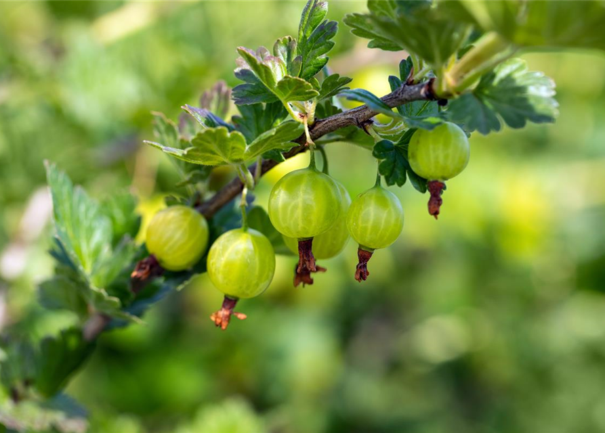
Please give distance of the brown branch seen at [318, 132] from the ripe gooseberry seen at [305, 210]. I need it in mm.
The distance is about 18 mm.

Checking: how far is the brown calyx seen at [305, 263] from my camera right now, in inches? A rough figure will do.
About 8 in from the camera.

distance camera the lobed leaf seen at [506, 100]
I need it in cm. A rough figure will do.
18 cm from the camera.

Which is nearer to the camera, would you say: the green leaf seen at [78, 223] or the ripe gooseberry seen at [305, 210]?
The ripe gooseberry is closer to the camera.

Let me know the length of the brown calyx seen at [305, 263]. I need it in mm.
I'd put the brown calyx seen at [305, 263] at 11 mm.

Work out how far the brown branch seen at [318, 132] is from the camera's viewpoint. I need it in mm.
The brown branch seen at [318, 132] sits about 197 mm away.

